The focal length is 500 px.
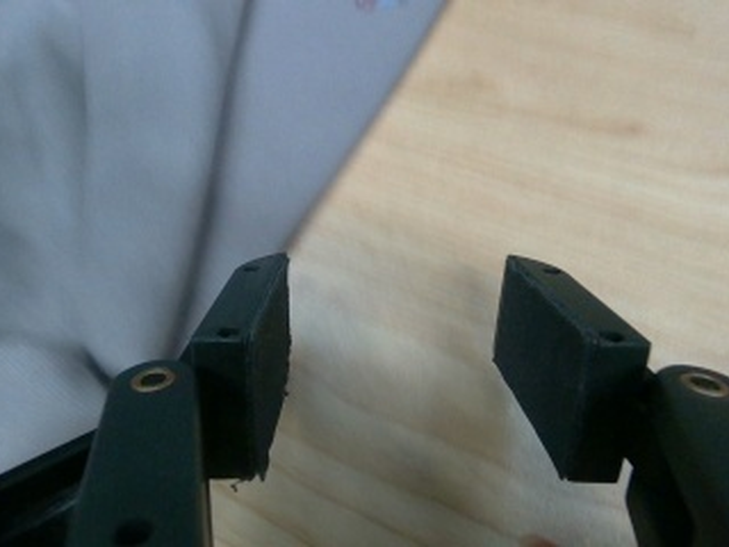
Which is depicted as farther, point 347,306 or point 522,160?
point 522,160

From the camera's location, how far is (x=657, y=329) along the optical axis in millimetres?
119

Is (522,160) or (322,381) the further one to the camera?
(522,160)

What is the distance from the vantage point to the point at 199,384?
0.069 meters

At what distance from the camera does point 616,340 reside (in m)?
0.071

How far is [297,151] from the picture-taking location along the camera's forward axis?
5.45 inches

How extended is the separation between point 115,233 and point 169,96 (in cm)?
5.5

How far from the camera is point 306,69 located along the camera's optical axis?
0.162m

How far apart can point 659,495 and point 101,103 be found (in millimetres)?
176

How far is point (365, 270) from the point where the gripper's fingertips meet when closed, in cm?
1.5

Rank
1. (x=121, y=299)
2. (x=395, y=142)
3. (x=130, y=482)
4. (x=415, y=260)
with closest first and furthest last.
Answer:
1. (x=130, y=482)
2. (x=121, y=299)
3. (x=415, y=260)
4. (x=395, y=142)

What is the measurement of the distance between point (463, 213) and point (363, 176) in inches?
1.17

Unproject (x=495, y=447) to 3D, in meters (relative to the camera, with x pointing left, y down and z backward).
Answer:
(-0.027, 0.036, -0.105)

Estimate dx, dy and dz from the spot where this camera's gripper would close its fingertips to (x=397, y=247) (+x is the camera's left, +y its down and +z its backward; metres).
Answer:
(-0.004, -0.013, -0.016)

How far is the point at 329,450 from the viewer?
10.3 centimetres

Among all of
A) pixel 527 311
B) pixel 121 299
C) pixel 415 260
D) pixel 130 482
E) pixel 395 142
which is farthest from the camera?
pixel 395 142

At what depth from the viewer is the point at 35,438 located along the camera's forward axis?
3.44 inches

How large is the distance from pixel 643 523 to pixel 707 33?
18.6 cm

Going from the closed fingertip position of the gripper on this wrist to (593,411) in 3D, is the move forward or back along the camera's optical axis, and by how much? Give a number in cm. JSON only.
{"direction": "back", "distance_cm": 4.2}

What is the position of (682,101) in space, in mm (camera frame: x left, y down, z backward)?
(-102, -55, -161)

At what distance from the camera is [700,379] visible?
0.228ft

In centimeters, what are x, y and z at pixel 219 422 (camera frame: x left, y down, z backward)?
(2.1, 2.2, -7.1)

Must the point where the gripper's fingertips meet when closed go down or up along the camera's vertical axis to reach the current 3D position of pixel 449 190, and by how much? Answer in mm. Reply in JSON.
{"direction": "up", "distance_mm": 30}

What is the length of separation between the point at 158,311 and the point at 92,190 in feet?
0.191

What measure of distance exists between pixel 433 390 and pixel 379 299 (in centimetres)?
2.5

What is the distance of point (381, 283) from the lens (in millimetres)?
123
